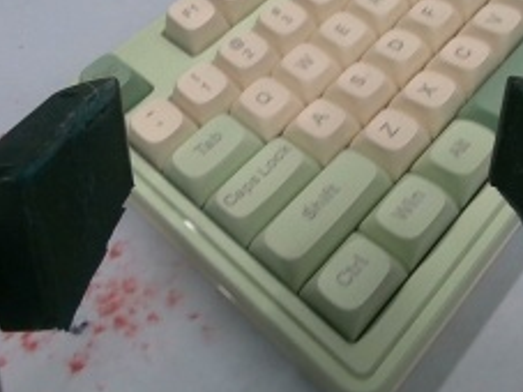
> From this photo, how wide is the pale green key at pixel (323, 213)? (Unit: inches) Answer in a sentence.
That'd be about 0.6 inches.
> how long is the pale green key at pixel (323, 213) actually, not in the image
(Unit: inches) Tell me briefly.
Roughly 1.5 inches at its longest.
> Checking: how far is the pale green key at pixel (323, 213) from my camera right now? (Unit: inches) Answer in a sentence.
The depth is 5.2 inches.
